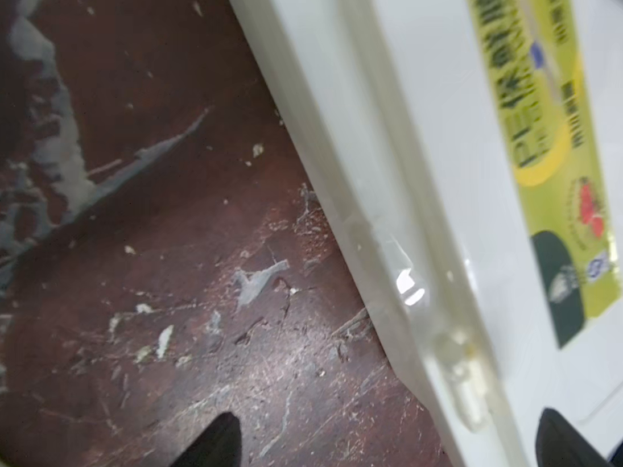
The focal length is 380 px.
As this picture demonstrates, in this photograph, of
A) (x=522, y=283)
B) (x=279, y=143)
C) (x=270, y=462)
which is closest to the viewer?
(x=522, y=283)

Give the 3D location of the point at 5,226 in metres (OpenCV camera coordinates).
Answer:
(-0.093, -0.003, 0.142)

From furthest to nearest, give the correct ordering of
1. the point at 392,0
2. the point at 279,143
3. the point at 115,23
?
the point at 279,143 → the point at 115,23 → the point at 392,0

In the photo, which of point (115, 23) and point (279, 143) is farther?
point (279, 143)

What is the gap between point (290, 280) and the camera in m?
0.17

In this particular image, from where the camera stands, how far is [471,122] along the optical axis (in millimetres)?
85

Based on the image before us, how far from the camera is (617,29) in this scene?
0.09m

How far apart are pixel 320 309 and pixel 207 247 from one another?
0.06 m

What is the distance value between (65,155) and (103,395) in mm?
81

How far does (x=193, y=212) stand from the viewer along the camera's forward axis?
15.8 centimetres

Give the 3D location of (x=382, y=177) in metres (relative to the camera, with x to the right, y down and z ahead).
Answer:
(0.019, -0.014, 0.097)

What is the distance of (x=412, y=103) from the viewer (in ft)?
0.27

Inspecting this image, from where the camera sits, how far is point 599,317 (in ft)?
0.35

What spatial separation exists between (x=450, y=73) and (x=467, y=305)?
0.193 ft

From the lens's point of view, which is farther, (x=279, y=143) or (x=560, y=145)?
(x=279, y=143)

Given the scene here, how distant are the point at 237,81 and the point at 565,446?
15.0cm

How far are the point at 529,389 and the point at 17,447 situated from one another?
169 millimetres

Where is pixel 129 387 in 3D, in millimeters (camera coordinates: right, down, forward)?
(-65, 53, 162)

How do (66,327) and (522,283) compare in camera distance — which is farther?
(66,327)

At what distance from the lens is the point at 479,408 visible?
119 millimetres

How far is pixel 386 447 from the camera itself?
0.21 metres

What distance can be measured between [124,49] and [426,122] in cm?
11.1

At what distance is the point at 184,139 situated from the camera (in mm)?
152
